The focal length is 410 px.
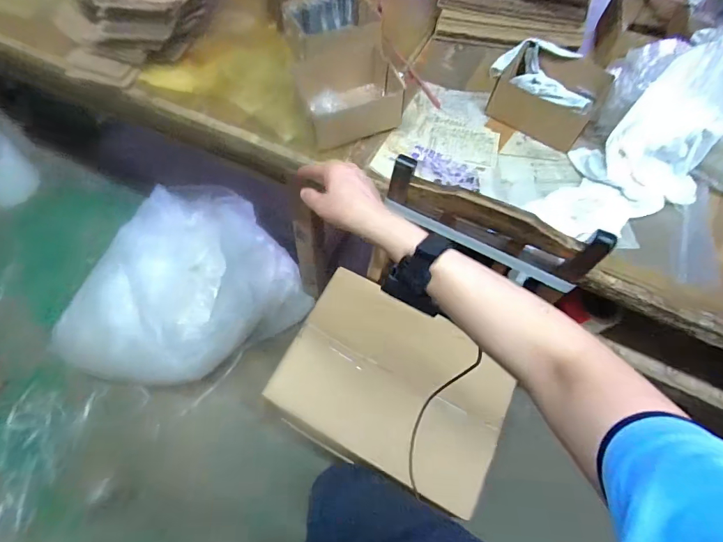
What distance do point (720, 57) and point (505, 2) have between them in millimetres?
450

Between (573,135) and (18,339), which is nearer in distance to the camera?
(573,135)

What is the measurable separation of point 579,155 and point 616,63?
23.9 centimetres

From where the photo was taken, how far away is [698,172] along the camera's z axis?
33.77 inches

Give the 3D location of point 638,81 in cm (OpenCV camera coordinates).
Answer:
(52.4, -36.0, 80.9)

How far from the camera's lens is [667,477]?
0.230 metres

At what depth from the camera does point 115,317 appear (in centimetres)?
134.4

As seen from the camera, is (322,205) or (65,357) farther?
(65,357)

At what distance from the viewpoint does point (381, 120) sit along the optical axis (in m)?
0.836

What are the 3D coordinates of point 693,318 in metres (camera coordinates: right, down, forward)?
(0.585, 0.085, 0.761)

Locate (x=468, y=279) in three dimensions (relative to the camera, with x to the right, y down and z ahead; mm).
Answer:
(98, 8, 383)

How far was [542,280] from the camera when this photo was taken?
0.756 meters

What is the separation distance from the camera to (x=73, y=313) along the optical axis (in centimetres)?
137.3

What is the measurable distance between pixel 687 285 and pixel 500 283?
57.7cm

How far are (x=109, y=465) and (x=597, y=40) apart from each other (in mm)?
1975

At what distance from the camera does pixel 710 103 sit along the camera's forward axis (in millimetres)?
786

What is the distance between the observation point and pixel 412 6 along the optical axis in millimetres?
1053

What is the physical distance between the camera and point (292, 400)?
0.845 m

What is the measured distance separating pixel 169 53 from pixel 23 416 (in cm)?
135.4

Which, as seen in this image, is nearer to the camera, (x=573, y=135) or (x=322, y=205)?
(x=322, y=205)

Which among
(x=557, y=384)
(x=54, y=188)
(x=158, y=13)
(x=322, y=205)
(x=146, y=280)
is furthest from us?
(x=54, y=188)

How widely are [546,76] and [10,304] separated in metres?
2.025

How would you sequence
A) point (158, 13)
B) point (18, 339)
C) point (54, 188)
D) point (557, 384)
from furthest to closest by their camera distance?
point (54, 188), point (18, 339), point (158, 13), point (557, 384)
